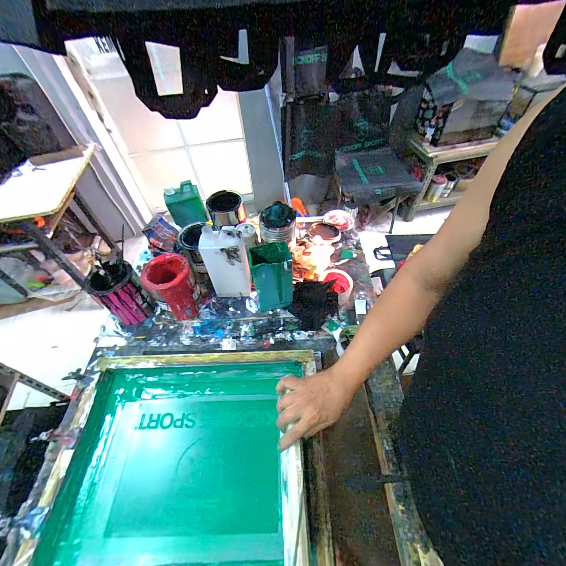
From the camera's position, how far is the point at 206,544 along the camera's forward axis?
458 millimetres

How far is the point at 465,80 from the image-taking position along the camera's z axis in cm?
169.2

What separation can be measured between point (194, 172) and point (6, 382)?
1.843 meters

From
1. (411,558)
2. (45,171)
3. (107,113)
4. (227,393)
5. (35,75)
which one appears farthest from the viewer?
(107,113)

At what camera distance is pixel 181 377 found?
2.066ft

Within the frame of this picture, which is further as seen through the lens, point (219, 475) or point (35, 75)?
point (35, 75)

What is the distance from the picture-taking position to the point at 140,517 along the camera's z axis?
1.597ft

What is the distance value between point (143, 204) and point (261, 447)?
88.09 inches

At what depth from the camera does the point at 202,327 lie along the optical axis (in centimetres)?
71.1

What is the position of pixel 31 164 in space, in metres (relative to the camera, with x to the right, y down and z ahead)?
(-1.342, -0.632, 1.427)

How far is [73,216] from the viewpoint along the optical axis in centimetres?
174.7

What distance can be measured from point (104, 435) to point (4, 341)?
5.490 feet

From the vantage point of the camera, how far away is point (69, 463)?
1.663ft

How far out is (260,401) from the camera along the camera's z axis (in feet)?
1.938

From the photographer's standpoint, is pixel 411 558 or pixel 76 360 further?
pixel 76 360

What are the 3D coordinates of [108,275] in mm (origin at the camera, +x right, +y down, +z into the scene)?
(-429, -18, 656)

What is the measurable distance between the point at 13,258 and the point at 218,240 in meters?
1.707

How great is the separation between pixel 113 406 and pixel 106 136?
6.154ft

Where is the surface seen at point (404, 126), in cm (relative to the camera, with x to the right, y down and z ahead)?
(84.1, -108.4, 184.9)

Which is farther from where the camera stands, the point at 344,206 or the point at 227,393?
the point at 344,206

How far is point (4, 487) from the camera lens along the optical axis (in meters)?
1.026

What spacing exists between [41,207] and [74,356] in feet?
3.016

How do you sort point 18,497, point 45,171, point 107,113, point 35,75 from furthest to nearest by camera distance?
point 107,113 → point 45,171 → point 35,75 → point 18,497
